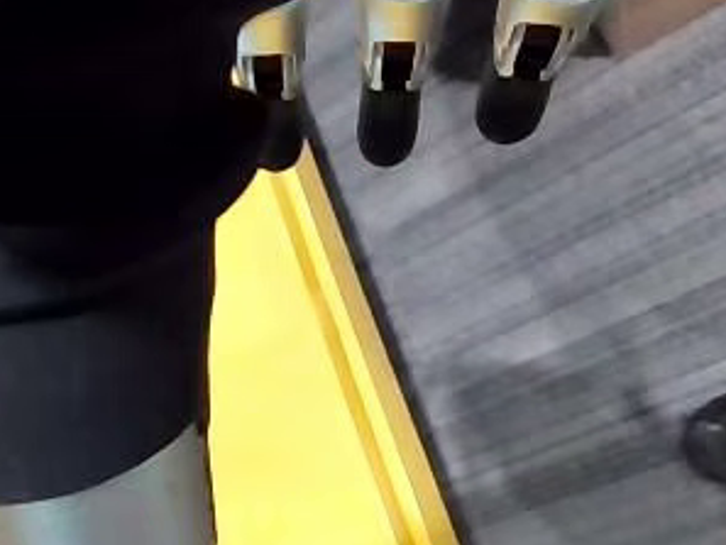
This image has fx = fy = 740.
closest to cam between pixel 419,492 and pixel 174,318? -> Pixel 174,318.
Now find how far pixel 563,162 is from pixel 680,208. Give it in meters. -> About 0.099 m.
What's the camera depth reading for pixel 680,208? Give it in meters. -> About 0.615 m.
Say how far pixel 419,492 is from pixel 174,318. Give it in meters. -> About 0.429 m.
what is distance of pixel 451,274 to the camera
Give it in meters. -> About 0.680 m.
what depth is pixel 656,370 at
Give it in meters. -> About 0.600 m.
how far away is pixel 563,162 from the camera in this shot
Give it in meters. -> About 0.658 m.
